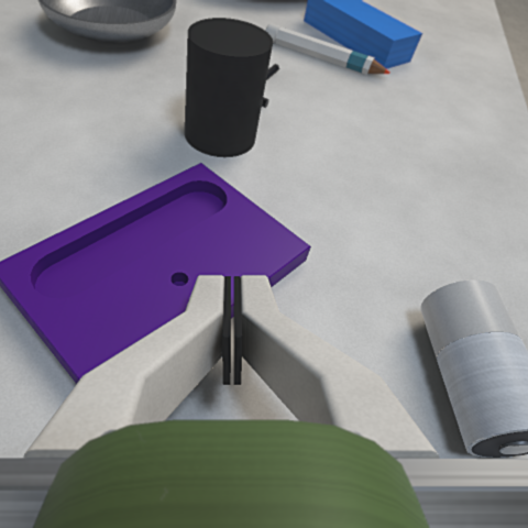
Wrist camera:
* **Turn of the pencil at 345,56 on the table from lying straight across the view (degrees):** 25°
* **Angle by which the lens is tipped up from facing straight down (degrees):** 41°
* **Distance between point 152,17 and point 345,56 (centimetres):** 13 centimeters
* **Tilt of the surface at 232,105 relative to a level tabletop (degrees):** 90°
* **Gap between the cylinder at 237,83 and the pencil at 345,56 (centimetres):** 10 centimeters
